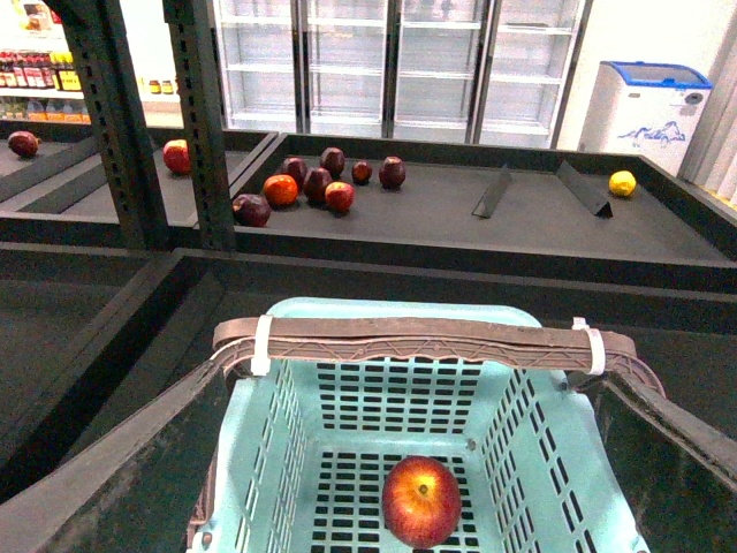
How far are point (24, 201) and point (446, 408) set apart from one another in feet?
4.096

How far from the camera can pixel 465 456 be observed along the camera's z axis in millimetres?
557

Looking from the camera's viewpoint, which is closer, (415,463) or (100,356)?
(415,463)

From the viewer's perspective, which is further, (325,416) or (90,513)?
(325,416)

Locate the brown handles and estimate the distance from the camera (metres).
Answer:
(426, 342), 0.277 metres

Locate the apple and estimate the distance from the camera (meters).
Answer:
[420,500], 0.444 meters

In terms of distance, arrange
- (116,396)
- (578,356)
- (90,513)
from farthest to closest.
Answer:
(116,396) > (578,356) > (90,513)

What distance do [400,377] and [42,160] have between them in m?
1.387

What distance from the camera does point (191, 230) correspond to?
0.927 metres

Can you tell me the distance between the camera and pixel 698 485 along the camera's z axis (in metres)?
0.071

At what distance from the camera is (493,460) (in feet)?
1.676

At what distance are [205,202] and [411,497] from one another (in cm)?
58.8

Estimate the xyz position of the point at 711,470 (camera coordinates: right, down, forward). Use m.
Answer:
(0.052, 0.029, 0.069)

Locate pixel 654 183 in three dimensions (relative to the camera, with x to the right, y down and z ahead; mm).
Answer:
(829, -281, 1316)

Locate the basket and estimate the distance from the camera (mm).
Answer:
[392, 396], 544 mm

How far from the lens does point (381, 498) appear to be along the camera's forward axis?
506 mm

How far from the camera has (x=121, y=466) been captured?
6.5 centimetres

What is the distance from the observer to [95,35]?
2.202ft

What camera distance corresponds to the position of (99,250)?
2.805 feet

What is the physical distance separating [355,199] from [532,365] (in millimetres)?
1010
